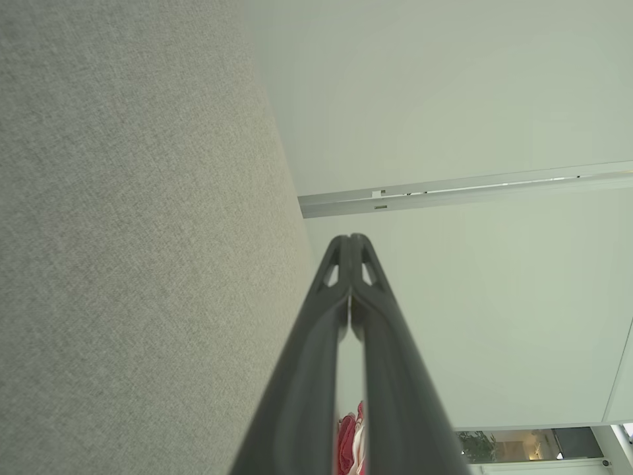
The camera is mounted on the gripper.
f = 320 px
pixel (62, 407) z distance from camera = 15.9 cm.
pixel (425, 49) ↔ pixel (120, 445) distance = 76.0 cm.
estimated depth of pixel (446, 341) = 114.4 cm.
3D dist pixel (221, 101) to pixel (446, 341) = 113.3 cm.
camera range to pixel (531, 272) = 94.4 cm.
pixel (221, 101) distance from lens = 29.6 cm.
camera proximity pixel (425, 49) vs pixel (120, 445) = Pixel (120, 445).
